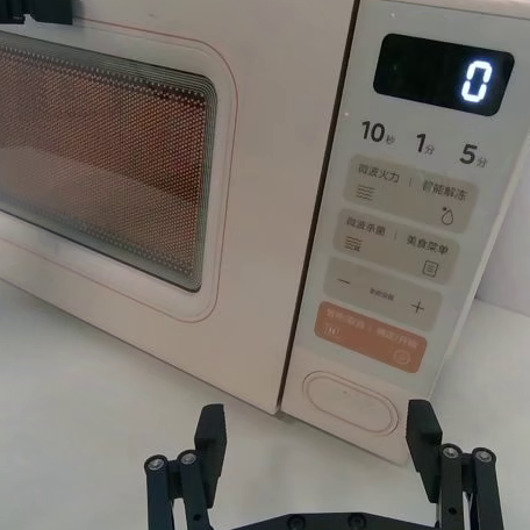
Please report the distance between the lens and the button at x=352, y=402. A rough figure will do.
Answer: Approx. 10 in.
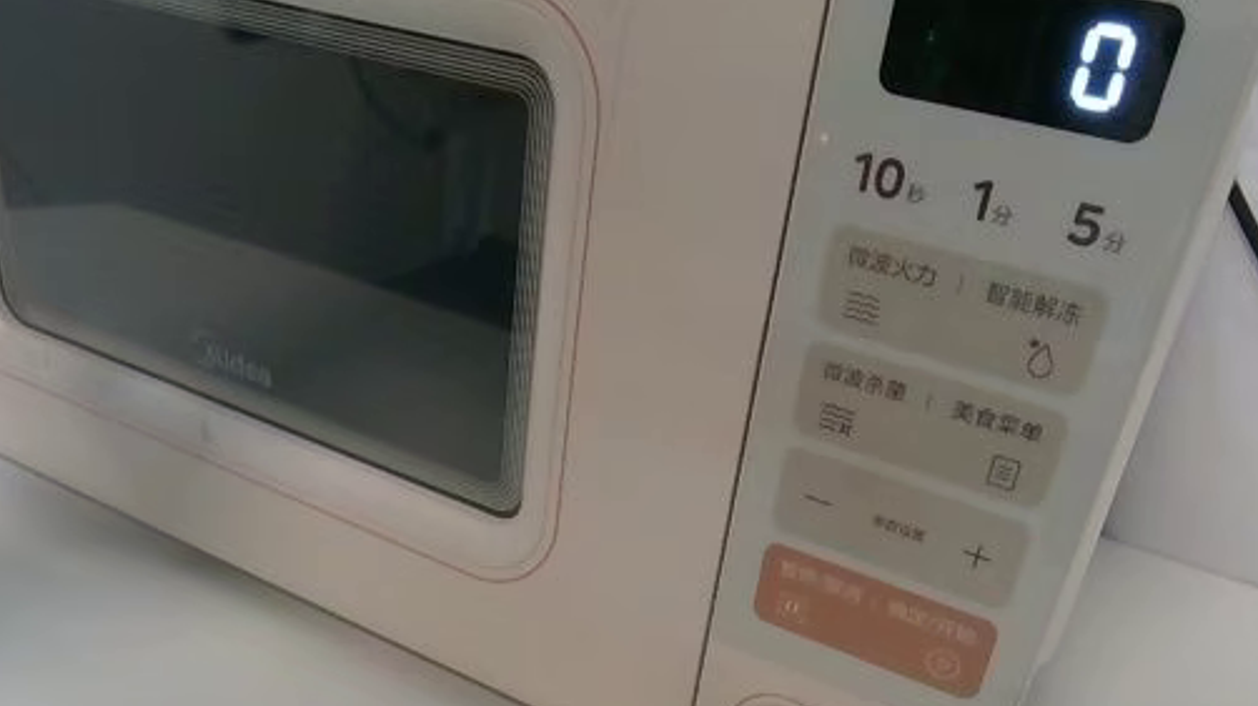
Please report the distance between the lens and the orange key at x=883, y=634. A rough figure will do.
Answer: Approx. 9 in.
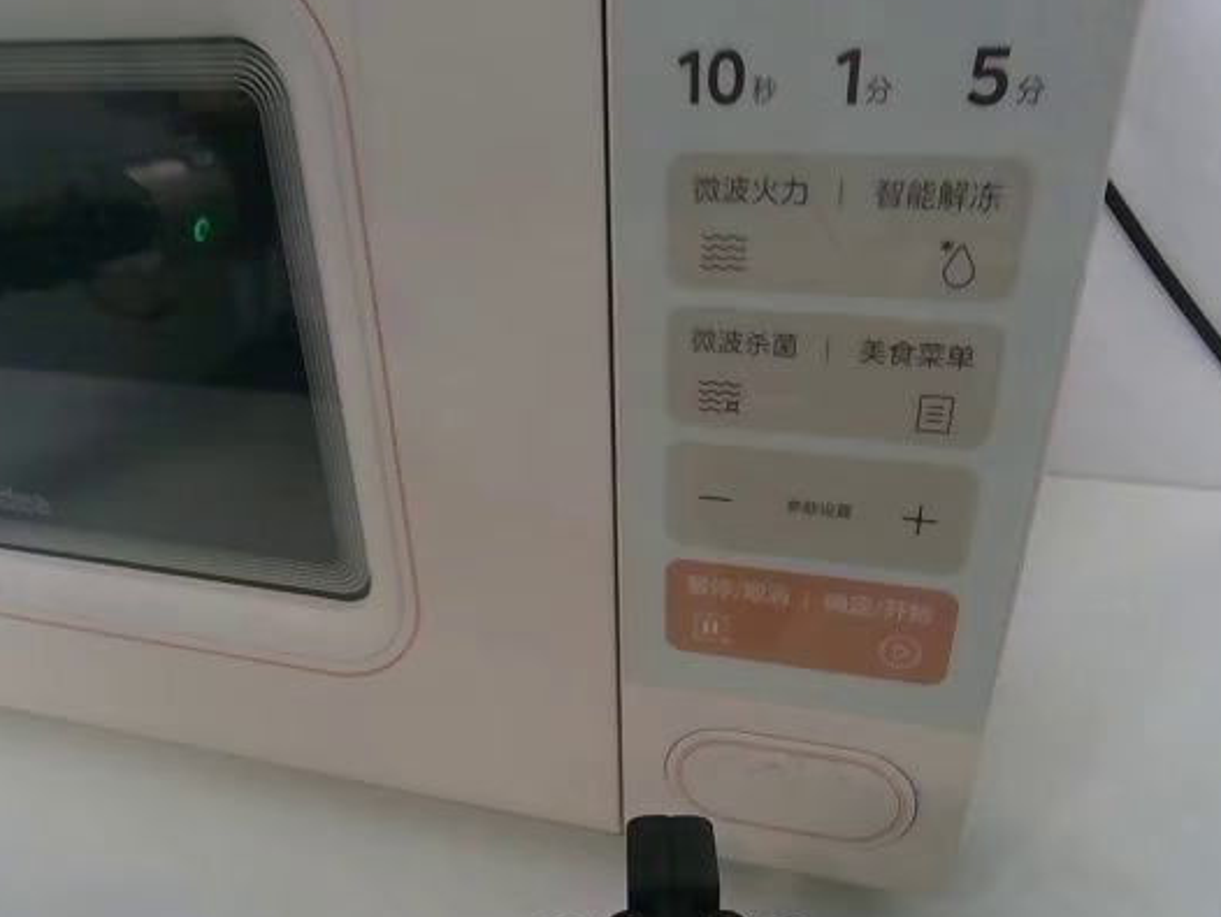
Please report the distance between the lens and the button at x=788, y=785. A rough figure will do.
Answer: Approx. 8 in.
